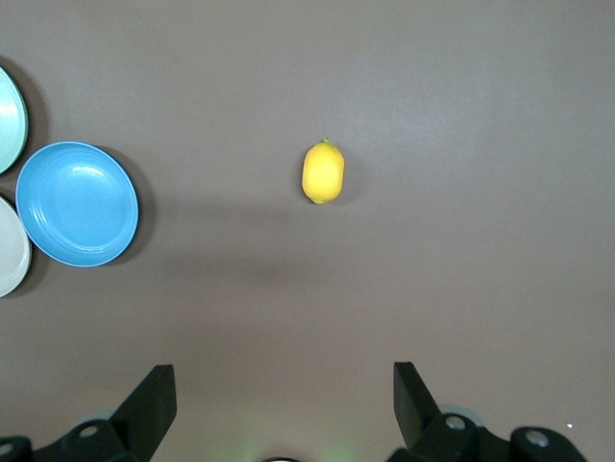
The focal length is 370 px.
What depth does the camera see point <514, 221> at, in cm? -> 56.3 cm
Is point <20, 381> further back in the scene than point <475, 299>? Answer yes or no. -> yes
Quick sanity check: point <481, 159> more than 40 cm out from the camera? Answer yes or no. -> yes
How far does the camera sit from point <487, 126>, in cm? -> 53.8 cm
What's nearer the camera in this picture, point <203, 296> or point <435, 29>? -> point <435, 29>
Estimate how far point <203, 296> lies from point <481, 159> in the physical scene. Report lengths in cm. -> 49.0 cm
